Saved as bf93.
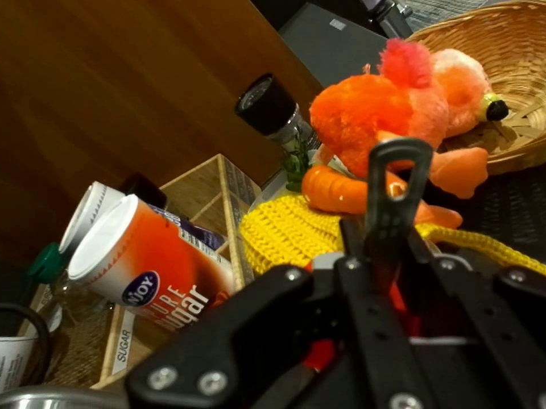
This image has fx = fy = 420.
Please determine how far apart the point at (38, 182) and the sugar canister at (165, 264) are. 34.0 cm
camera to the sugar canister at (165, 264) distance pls 31.8 cm
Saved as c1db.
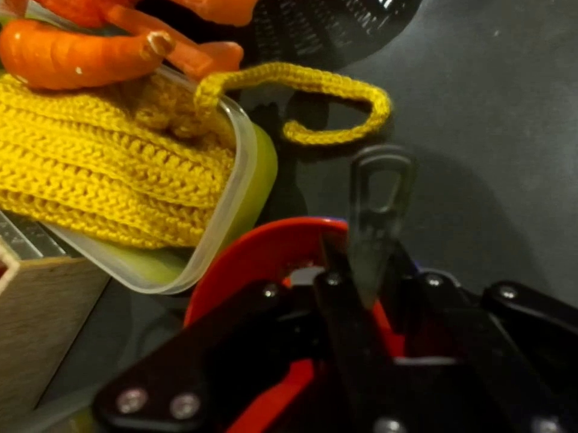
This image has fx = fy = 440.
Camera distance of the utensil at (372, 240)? 14.0 cm
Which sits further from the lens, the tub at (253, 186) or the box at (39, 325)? The box
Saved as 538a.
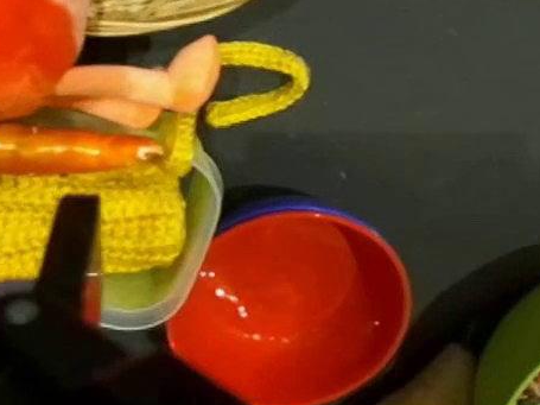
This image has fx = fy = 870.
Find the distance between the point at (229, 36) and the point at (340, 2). 6.2 cm
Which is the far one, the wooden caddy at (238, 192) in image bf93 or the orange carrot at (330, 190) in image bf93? The wooden caddy
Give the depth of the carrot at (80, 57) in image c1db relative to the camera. 22.1 cm
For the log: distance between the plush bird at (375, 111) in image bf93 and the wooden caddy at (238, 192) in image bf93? 24.1 cm
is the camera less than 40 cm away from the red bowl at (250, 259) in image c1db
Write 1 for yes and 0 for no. 1
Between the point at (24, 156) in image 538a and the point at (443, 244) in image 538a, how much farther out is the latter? 17.1 cm
